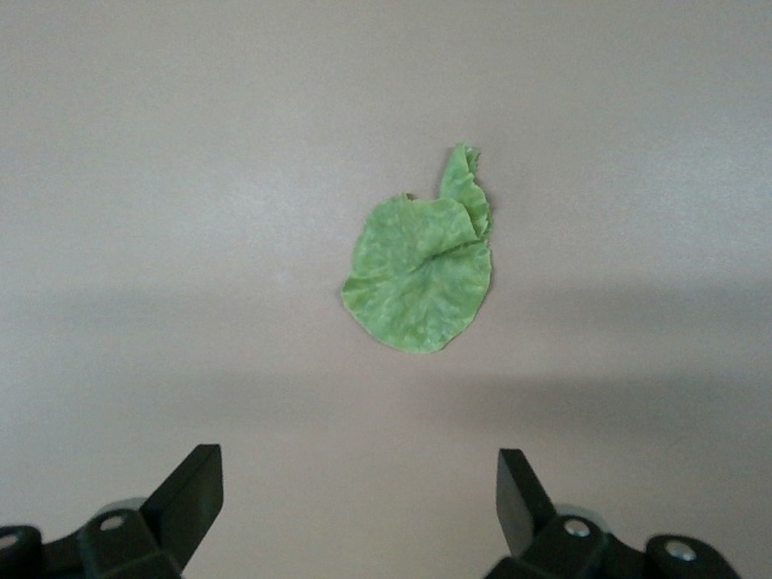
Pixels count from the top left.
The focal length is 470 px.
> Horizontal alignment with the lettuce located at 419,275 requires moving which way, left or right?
Right, judging by the image.
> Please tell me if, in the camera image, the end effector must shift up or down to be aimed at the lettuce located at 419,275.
That's a move up.
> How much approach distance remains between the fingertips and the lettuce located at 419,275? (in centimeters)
18.5 centimetres from the fingertips.
